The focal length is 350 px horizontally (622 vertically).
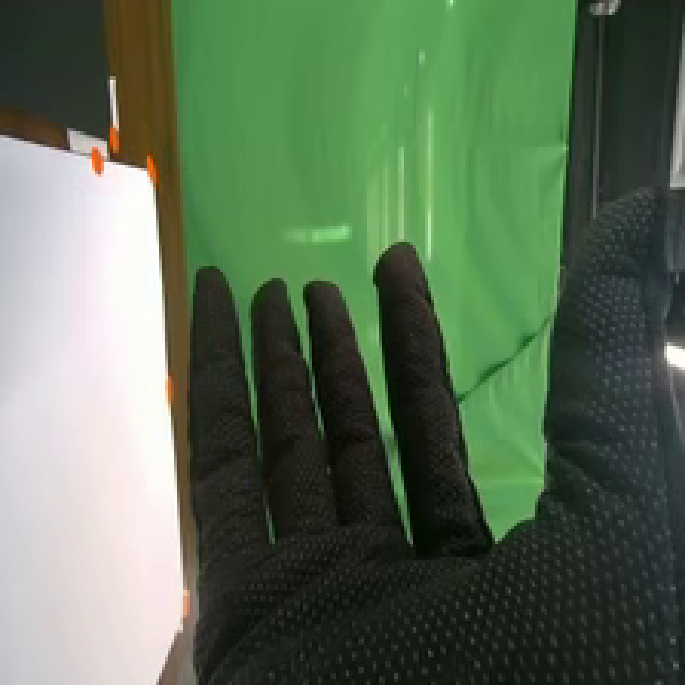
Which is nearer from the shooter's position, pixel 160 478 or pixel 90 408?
pixel 90 408

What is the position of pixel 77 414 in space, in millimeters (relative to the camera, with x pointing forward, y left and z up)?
(261, 204, -32)

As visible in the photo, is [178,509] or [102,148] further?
[178,509]

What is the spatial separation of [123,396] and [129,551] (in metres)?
0.083

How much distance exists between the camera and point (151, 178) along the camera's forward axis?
372 millimetres

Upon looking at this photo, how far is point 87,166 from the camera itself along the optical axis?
0.906 ft

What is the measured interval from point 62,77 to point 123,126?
0.074 metres

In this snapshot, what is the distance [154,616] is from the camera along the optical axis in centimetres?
35.9

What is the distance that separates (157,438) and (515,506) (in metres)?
1.567

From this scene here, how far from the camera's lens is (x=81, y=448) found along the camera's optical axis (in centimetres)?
26.4

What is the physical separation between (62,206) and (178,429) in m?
0.207

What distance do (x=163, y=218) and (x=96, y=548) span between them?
213 mm

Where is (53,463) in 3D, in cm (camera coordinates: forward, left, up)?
(23.9, 20.4, -4.8)

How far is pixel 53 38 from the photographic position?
24.6cm

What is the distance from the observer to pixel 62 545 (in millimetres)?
245

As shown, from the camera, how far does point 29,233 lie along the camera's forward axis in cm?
22.3

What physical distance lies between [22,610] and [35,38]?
0.687 ft

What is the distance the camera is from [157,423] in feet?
1.226

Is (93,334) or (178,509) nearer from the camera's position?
(93,334)

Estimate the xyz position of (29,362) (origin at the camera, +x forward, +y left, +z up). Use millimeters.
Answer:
(221, 205, -8)

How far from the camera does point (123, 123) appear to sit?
32.7 cm
